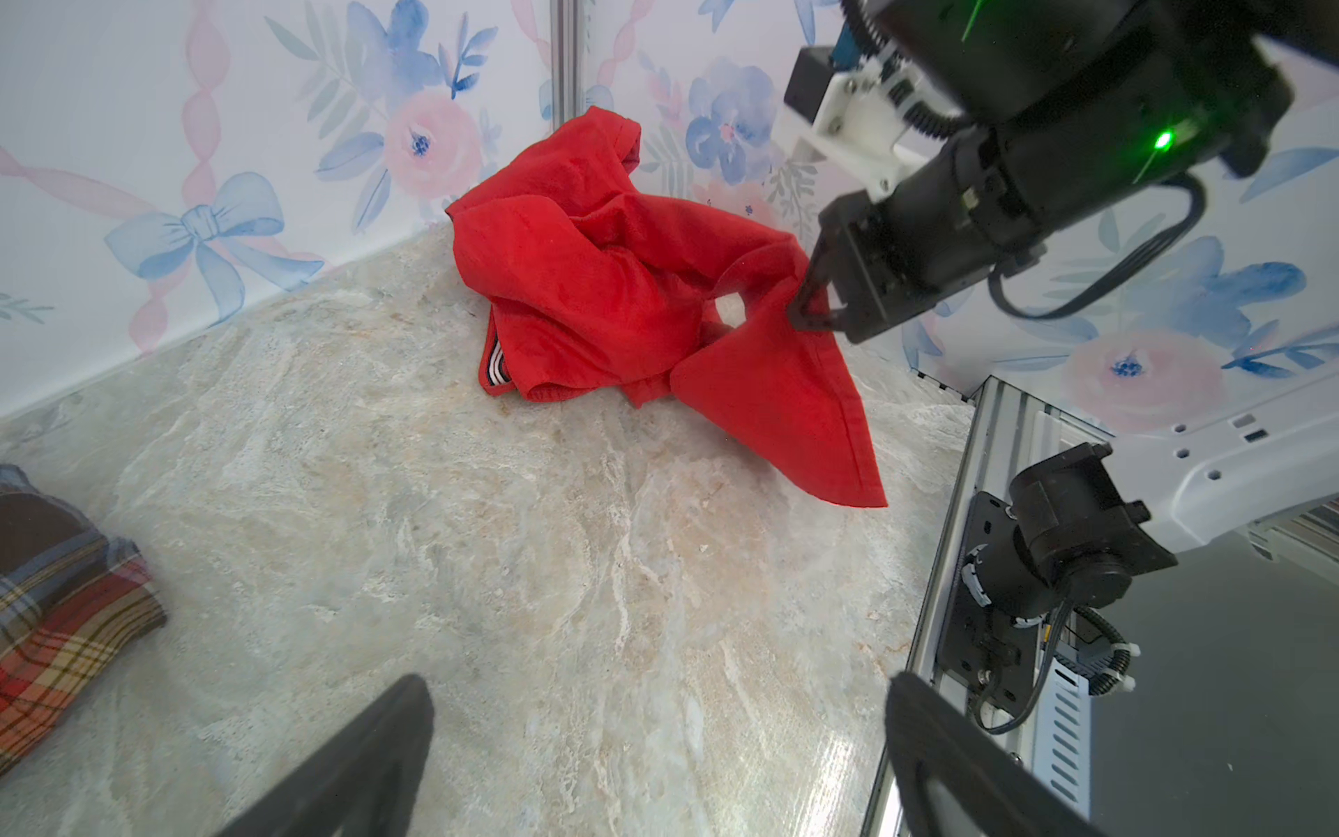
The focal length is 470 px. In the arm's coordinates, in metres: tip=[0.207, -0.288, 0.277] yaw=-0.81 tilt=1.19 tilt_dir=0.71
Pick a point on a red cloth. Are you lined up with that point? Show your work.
Red cloth: at (602, 268)
Going straight down, the gripper lands at: (601, 811)
Offset right in the picture ≈ -0.031 m
Offset up in the picture ≈ 0.389 m
Picture right, in the arm's axes = (cos(yaw), sin(yaw)) = (cos(-0.81), sin(-0.81)) = (0.689, -0.724)
Picture up, in the arm's axes = (-sin(yaw), cos(yaw)) = (0.724, 0.689)
Move = offset right × picture right + offset up × picture up = -0.031 × (0.689, -0.724) + 0.389 × (0.724, 0.689) = (0.260, 0.290) m
New position = tip + move = (0.207, -0.288) + (0.260, 0.290) = (0.467, 0.002) m
Length of the move = √(0.260² + 0.290²) = 0.389 m
Lined up (within 0.02 m)? 0.389 ≥ 0.02, so no
